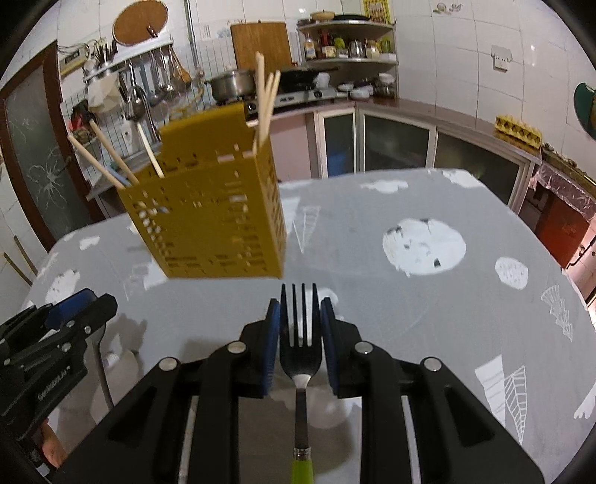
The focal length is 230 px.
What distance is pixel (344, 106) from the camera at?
Approximately 117.5 cm.
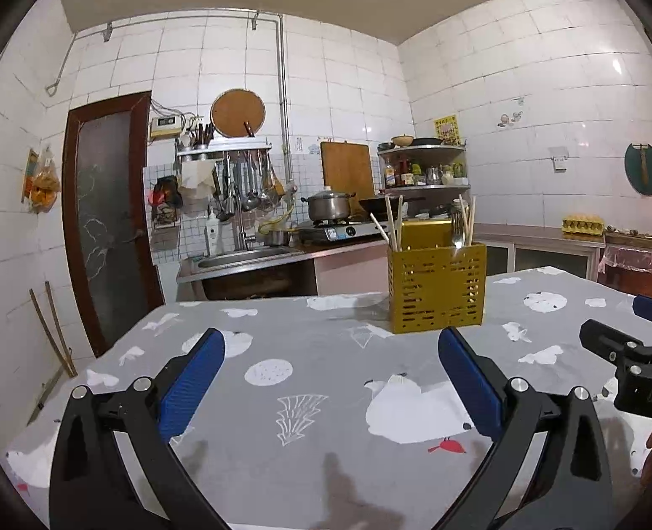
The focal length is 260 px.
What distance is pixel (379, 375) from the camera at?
Approximately 28.4 cm.
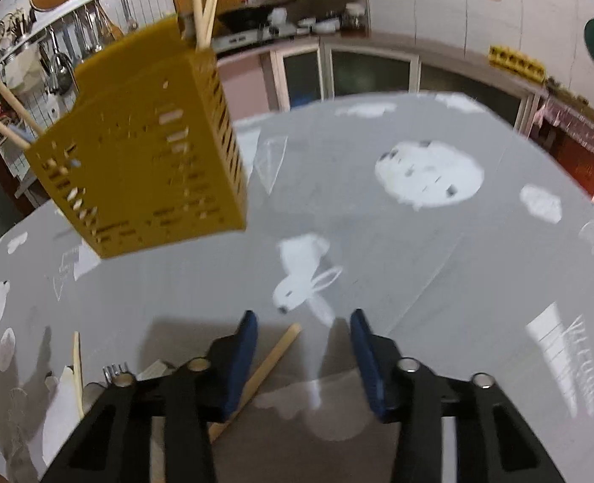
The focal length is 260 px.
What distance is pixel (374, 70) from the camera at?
Approximately 101.5 cm.
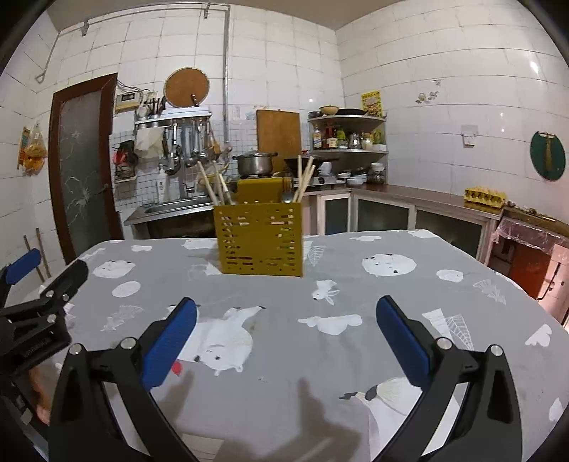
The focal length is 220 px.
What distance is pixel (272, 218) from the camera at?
Approximately 35.7 cm.
